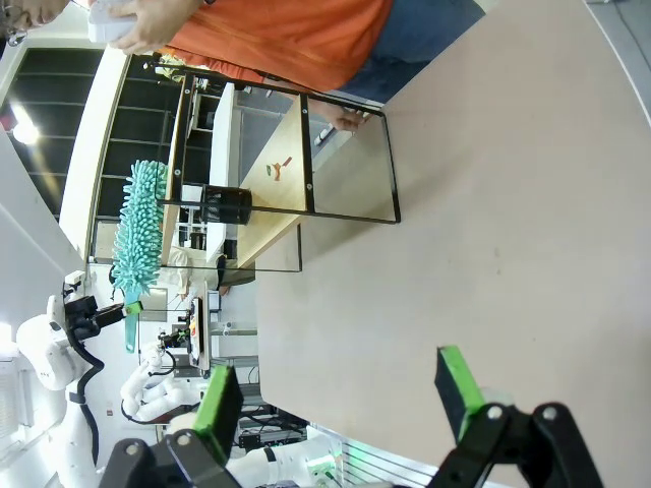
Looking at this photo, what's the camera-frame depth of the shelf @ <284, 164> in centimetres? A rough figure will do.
~57 centimetres
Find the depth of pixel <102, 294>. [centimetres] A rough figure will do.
~503 centimetres
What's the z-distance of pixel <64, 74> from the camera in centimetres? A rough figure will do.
~481 centimetres
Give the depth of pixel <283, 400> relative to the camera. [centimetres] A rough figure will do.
~100 centimetres
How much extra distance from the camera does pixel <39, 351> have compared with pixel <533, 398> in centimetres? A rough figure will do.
~27 centimetres
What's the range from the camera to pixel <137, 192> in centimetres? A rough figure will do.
~69 centimetres
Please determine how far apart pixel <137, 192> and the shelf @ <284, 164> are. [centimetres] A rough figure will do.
~35 centimetres
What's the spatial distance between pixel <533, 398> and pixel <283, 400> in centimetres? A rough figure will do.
~80 centimetres
